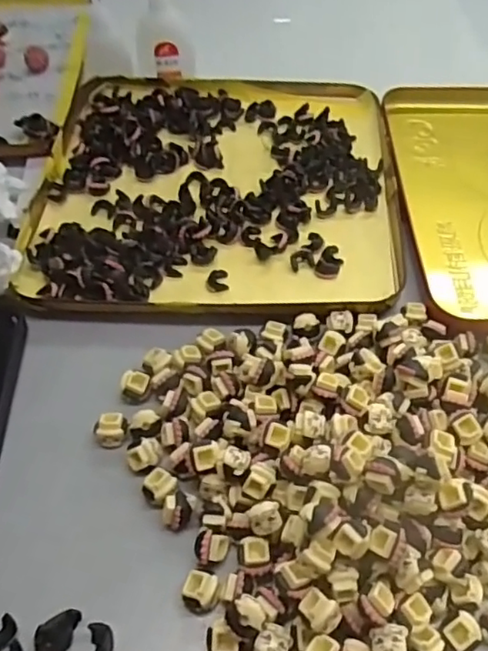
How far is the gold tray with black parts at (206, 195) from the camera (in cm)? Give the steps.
Opposite edges: (19, 230), (400, 230)
Real span ≈ 27.1 cm
Span in the image = 400 - 19 = 381 px
Focal length ≈ 610 px
Depth = focal length * real span / span in the image = 610 * 27.1 / 381 = 43.4 cm
